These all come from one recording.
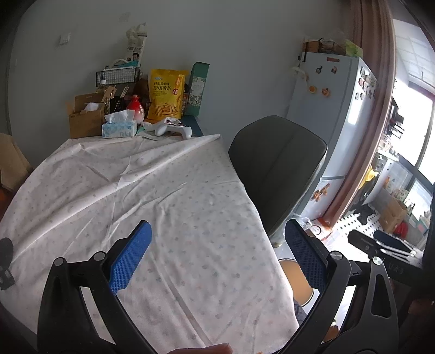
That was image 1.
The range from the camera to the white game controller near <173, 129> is 25 inches.
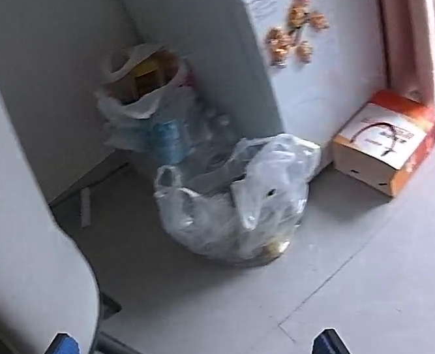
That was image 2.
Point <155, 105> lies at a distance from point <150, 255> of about 16 inches.
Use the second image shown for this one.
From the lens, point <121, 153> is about 51 inches away.
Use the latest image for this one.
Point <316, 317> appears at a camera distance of 32 inches.
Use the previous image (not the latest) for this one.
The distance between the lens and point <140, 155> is 18 inches.
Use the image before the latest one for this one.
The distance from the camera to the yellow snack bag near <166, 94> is 30 inches.
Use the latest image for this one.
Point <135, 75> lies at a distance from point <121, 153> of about 14 inches.
